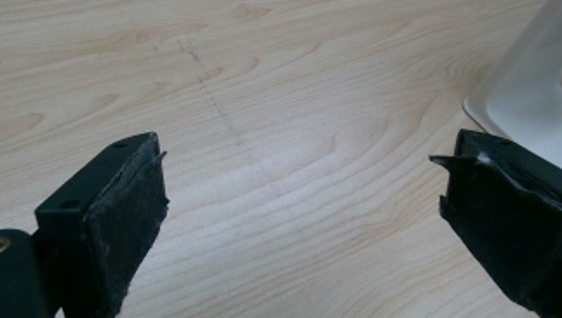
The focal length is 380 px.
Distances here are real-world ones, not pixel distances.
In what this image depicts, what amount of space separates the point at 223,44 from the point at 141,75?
0.251 ft

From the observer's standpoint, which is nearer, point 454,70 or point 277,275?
point 277,275

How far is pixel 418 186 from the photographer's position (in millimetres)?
268

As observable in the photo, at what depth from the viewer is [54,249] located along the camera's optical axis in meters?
0.071

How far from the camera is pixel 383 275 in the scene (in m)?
0.225

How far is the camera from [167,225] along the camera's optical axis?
22.3 centimetres

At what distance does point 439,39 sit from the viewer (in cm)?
38.4

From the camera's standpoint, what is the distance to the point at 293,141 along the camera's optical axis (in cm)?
27.5

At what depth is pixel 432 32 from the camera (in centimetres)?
39.0

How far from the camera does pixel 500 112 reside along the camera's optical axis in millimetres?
309

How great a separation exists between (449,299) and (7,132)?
0.969 ft

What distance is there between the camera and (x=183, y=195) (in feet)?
0.773

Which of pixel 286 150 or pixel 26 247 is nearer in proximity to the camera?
pixel 26 247

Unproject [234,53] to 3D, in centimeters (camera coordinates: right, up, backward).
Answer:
(-4.0, 9.0, -32.2)

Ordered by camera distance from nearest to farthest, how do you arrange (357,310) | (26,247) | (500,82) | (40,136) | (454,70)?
(26,247), (357,310), (40,136), (500,82), (454,70)

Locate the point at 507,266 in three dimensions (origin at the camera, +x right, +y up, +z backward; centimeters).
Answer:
(5.0, -2.4, -8.3)

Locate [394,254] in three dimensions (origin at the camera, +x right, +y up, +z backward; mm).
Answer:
(70, -60, -234)

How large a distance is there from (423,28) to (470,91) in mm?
91

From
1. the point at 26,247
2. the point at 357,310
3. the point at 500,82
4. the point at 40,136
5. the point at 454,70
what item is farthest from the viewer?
the point at 454,70

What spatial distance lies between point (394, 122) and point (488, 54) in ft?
0.533

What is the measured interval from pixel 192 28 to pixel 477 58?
0.909 ft

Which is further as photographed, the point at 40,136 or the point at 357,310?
the point at 40,136

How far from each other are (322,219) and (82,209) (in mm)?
185
